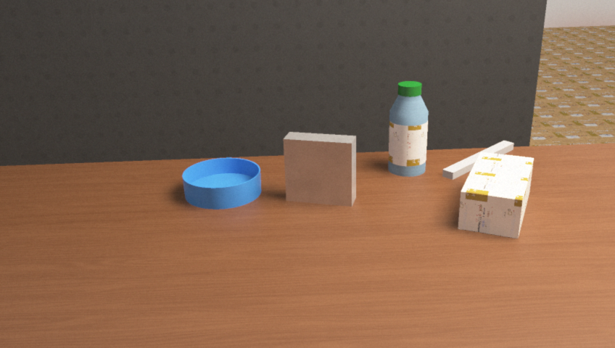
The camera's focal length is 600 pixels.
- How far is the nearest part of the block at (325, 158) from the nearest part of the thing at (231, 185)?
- 0.04 m
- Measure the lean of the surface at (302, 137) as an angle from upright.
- 88°
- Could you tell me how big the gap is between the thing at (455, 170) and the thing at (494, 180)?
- 0.03 m
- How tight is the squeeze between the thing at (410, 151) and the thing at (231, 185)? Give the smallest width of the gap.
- 0.18 m
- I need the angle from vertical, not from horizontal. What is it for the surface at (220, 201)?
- 1°
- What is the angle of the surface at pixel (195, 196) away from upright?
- 1°
